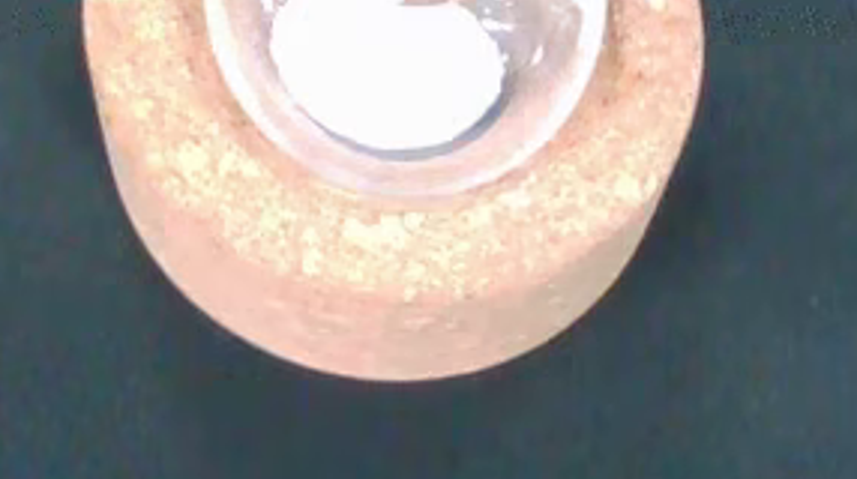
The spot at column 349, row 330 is sixteen millimetres above the table.
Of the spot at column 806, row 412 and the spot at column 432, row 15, the spot at column 432, row 15 is higher.
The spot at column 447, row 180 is twenty-eight millimetres above the table.
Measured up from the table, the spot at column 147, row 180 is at twenty-six millimetres.
